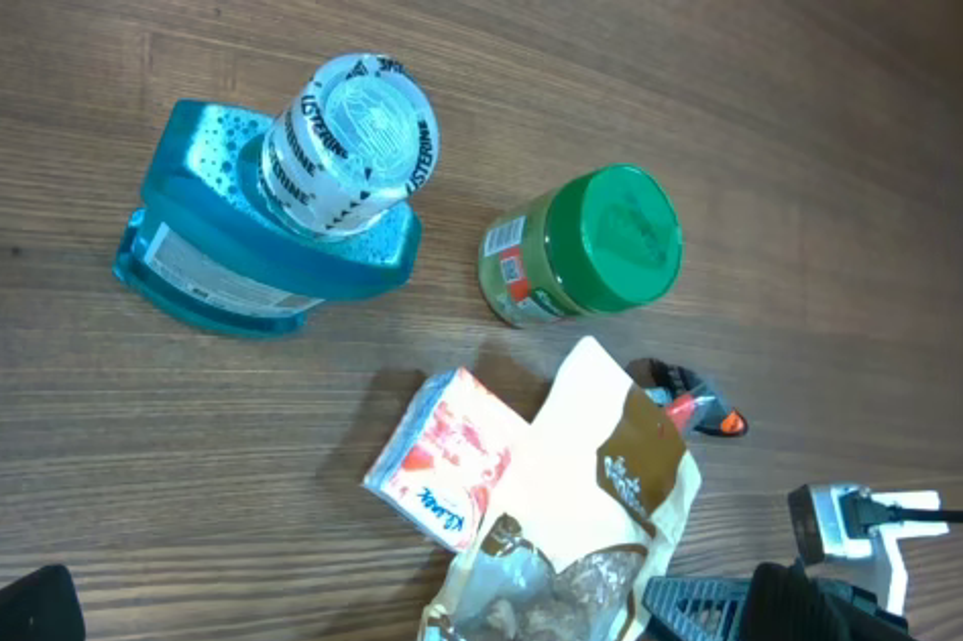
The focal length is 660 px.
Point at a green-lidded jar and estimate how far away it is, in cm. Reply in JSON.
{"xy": [583, 253], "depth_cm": 28.9}
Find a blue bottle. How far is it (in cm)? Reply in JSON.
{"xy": [275, 226], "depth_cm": 16.1}
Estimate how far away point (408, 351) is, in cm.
33.5
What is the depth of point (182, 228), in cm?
17.7
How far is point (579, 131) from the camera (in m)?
0.408
